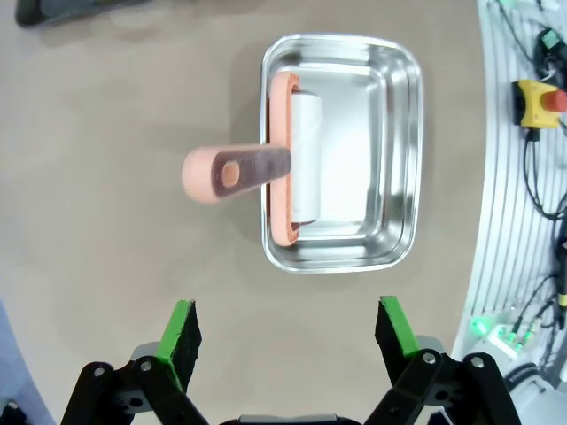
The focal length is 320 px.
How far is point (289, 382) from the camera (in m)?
0.344
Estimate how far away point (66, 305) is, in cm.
30.2
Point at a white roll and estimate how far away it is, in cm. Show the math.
Position in the image: (306, 104)
Edge pixels: (305, 222), (307, 93)
Apparent size = sqrt((307 - 305)**2 + (222 - 93)**2) = 129 px
Physical size ~ 10.1 cm
Depth = focal length * physical size / apparent size = 320 * 10.1 / 129 = 25.1 cm
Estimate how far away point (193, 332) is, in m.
0.128
